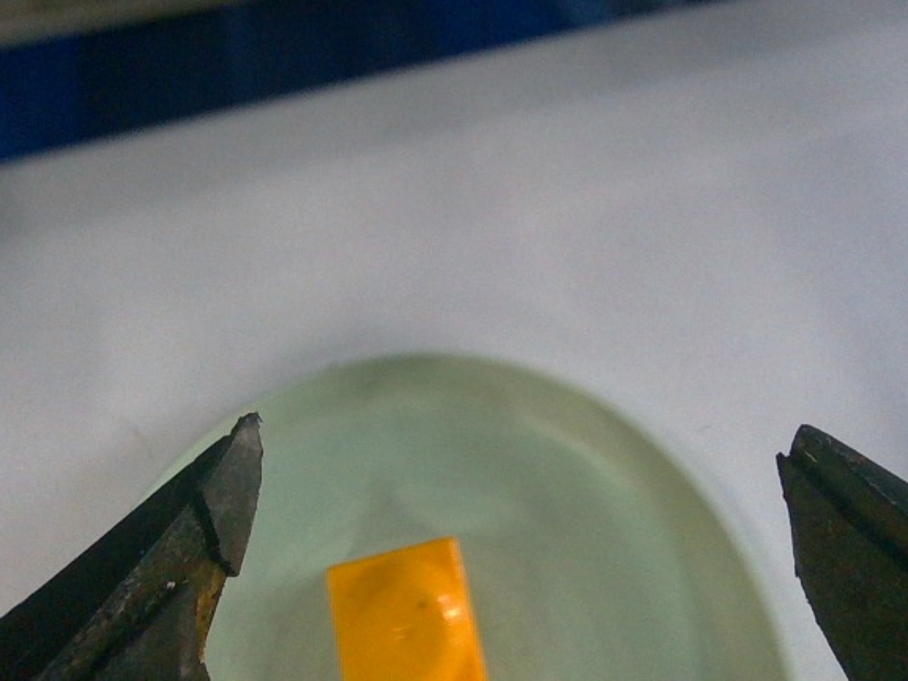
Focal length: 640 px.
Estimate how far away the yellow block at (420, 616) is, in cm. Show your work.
Actual size ~ 2.6 cm
Opposite edges: (334, 630), (470, 608)
Size in the image = sqrt((470 - 334)**2 + (630 - 608)**2) = 138 px
Distance from the camera = focal length * actual size / size in the image = 640 * 2.6 / 138 = 12.1 cm
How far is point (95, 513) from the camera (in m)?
0.186
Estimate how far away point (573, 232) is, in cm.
23.1
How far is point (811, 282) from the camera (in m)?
0.227
